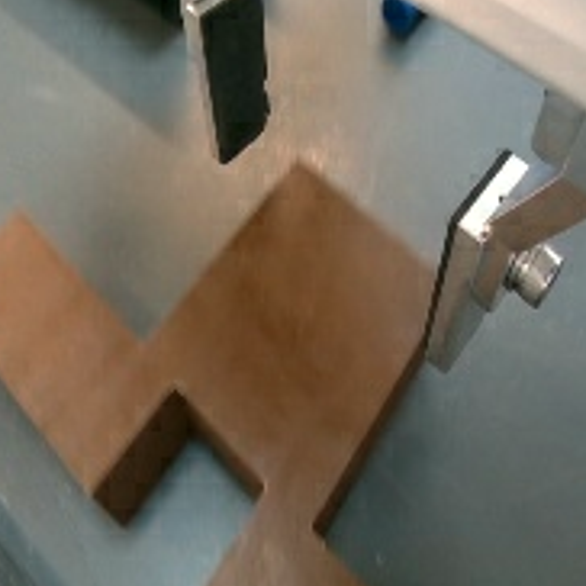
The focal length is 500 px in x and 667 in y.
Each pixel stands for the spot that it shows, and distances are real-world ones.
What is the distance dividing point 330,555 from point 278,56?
17.7 centimetres

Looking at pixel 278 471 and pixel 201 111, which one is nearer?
pixel 278 471

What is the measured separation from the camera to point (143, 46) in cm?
24.1

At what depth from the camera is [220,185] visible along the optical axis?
0.207 m

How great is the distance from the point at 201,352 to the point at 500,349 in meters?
0.105

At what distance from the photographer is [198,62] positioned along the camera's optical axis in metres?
0.152

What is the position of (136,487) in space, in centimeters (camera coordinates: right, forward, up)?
(-4.6, 14.7, -4.3)

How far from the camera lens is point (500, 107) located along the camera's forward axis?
0.733ft

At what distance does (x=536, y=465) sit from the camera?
0.520 feet

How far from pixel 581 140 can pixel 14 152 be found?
8.36 inches

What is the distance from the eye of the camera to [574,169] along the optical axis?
0.090m

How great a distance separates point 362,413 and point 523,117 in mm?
146

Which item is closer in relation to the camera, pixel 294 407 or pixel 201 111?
pixel 294 407

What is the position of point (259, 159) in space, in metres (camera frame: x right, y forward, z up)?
(-0.014, 0.212, 0.042)

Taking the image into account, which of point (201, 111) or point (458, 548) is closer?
point (458, 548)

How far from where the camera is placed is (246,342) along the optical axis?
0.143 meters

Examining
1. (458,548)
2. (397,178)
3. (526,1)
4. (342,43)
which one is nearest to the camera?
(526,1)

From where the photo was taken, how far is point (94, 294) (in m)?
0.150

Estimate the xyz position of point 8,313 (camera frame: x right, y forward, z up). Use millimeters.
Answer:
(-83, 148, -5)

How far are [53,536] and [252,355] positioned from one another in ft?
0.250

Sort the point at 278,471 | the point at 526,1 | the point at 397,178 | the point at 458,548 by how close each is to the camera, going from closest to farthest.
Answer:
1. the point at 526,1
2. the point at 278,471
3. the point at 458,548
4. the point at 397,178

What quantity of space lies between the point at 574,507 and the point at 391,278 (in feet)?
0.263

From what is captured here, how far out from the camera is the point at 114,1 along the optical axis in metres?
0.255
